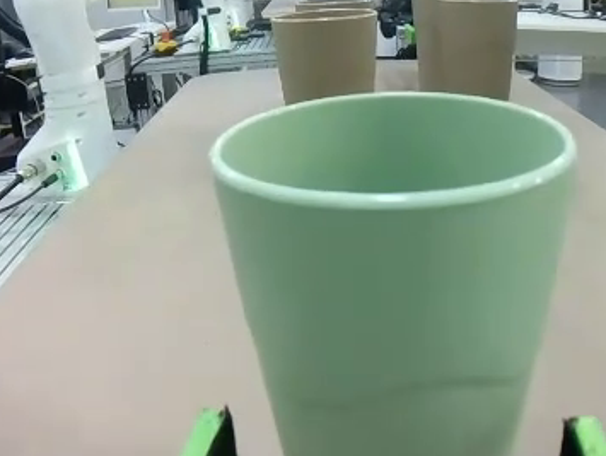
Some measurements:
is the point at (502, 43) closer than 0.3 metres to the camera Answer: no
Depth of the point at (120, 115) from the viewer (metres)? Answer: about 2.724 metres
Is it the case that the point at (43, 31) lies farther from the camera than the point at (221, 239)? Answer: yes
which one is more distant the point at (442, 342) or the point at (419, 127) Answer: the point at (419, 127)
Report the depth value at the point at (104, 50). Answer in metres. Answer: about 2.499 metres
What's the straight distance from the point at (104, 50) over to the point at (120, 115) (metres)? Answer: about 0.336 metres
